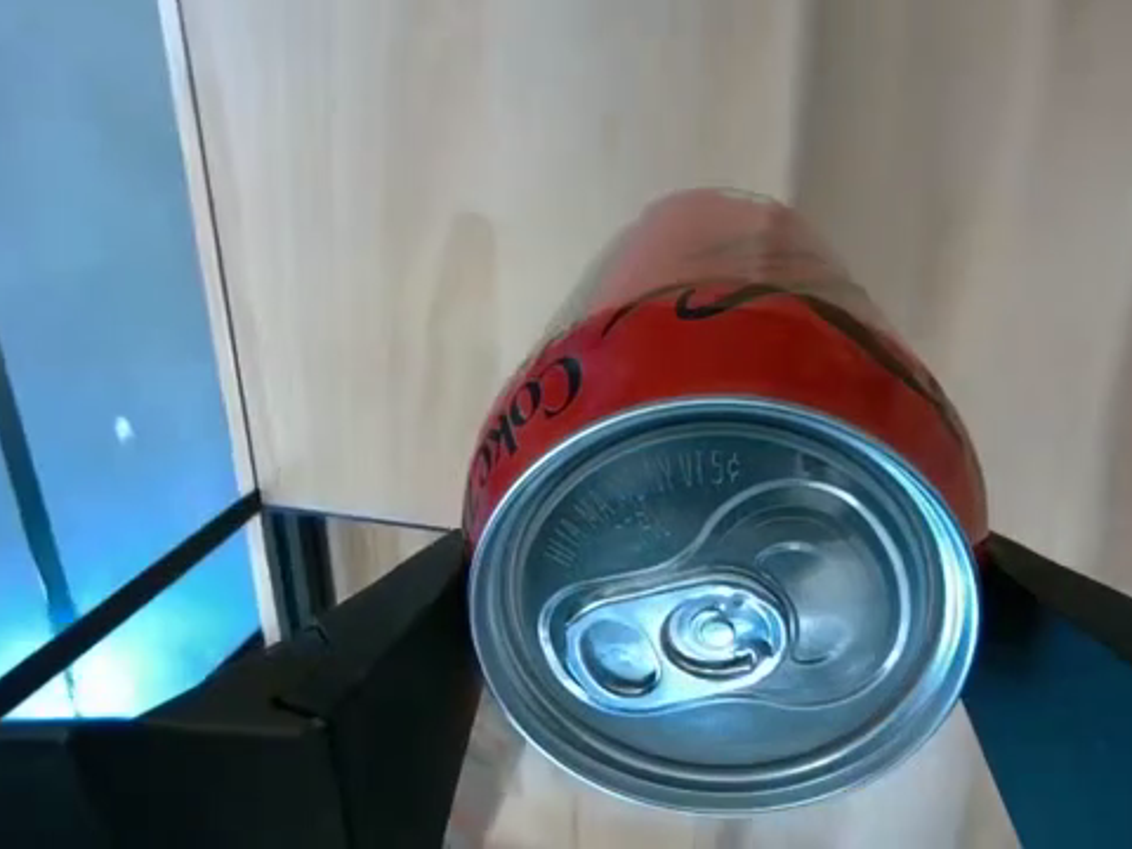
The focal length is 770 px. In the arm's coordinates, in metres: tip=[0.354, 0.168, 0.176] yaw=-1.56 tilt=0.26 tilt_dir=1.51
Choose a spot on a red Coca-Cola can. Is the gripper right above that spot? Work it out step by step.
Red Coca-Cola can: pixel (727, 619)
Spot straight below the gripper: (714, 565)
Gap right in the image: about 0.005 m
Gap up in the image: about 0.008 m (measured in the arm's xy plane; from this camera angle, the point appears below the landing spot)
Image right, in the arm's axes = (cos(yaw), sin(yaw)) = (cos(-1.56), sin(-1.56)) = (0.011, -1.000)
Image up, in the arm's axes = (-sin(yaw), cos(yaw)) = (1.000, 0.011)
Move = gap right * image right + gap up * image up = 0.005 * (0.011, -1.000) + 0.008 * (1.000, 0.011) = (0.008, -0.005) m
Target = tip + move = (0.354, 0.168) + (0.008, -0.005) = (0.362, 0.163) m
Distance to move = sqrt(0.008^2 + (-0.005)^2) = 0.009 m
Lined up (within 0.02 m)? 0.009 < 0.02, so yes
